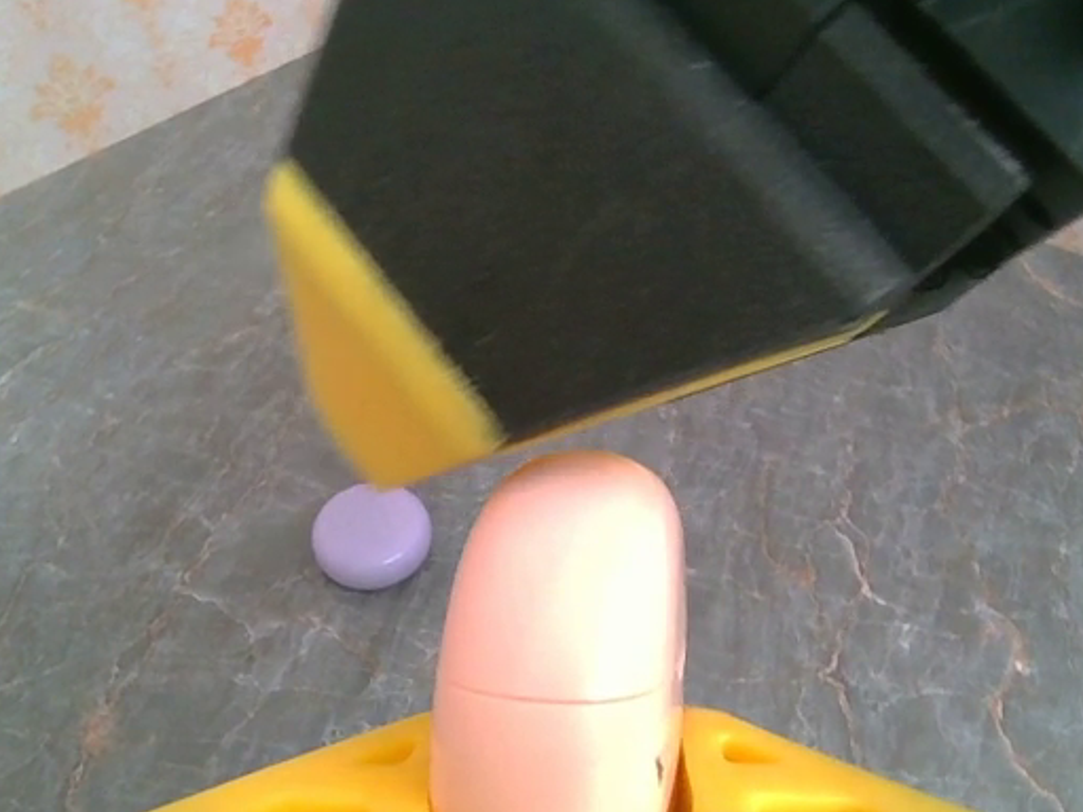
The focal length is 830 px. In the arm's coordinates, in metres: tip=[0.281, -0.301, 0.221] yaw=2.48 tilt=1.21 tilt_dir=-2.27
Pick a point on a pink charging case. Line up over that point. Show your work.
Pink charging case: at (563, 652)
Where the gripper would land: (565, 751)
Offset right in the image ≈ -0.002 m
Offset up in the image ≈ -0.004 m
Image right, in the arm's axes = (cos(yaw), sin(yaw)) = (cos(2.48), sin(2.48)) = (-0.789, 0.614)
Image up, in the arm's axes = (-sin(yaw), cos(yaw)) = (-0.614, -0.789)
Move = offset right * image right + offset up * image up = -0.002 * (-0.789, 0.614) + (-0.004) * (-0.614, -0.789) = (0.004, 0.002) m
Target = tip + move = (0.281, -0.301) + (0.004, 0.002) = (0.285, -0.299) m
Distance to move = sqrt(0.004^2 + 0.002^2) = 0.004 m
Lined up to begin with (within 0.02 m)? 0.004 < 0.02, so yes
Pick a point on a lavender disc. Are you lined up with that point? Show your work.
Lavender disc: at (371, 538)
Where the gripper would land: (565, 751)
Offset right in the image ≈ -0.065 m
Offset up in the image ≈ 0.166 m
Image right, in the arm's axes = (cos(yaw), sin(yaw)) = (cos(2.48), sin(2.48)) = (-0.789, 0.614)
Image up, in the arm's axes = (-sin(yaw), cos(yaw)) = (-0.614, -0.789)
Move = offset right * image right + offset up * image up = -0.065 * (-0.789, 0.614) + 0.166 * (-0.614, -0.789) = (-0.051, -0.171) m
Target = tip + move = (0.281, -0.301) + (-0.051, -0.171) = (0.230, -0.472) m
Distance to move = sqrt((-0.051)^2 + (-0.171)^2) = 0.178 m
Lined up (within 0.02 m)? 0.178 >= 0.02, so no
